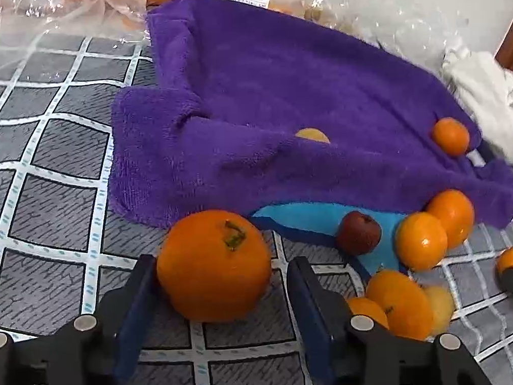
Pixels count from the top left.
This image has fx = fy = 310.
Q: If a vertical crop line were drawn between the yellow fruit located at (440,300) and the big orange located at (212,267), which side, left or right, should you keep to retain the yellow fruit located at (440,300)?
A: right
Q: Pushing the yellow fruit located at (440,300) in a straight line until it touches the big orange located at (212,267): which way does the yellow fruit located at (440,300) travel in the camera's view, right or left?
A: left
